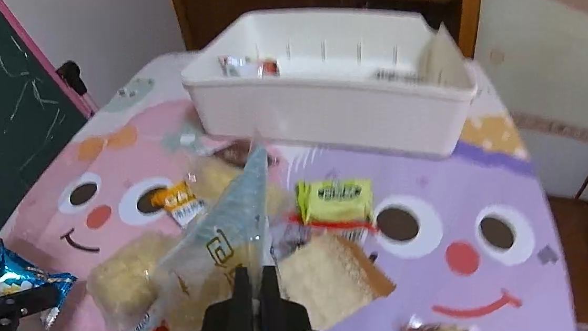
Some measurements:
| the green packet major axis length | 66mm |
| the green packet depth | 269mm |
